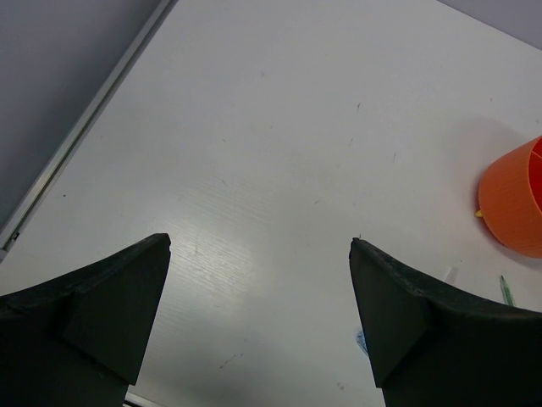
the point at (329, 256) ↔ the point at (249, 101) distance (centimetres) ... 22.8
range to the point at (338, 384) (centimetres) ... 36.7
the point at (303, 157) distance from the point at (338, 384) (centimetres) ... 27.3
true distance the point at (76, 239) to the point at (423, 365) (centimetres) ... 38.2
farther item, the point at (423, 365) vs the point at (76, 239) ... point at (76, 239)
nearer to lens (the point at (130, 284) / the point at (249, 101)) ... point at (130, 284)
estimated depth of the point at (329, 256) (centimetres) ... 40.5
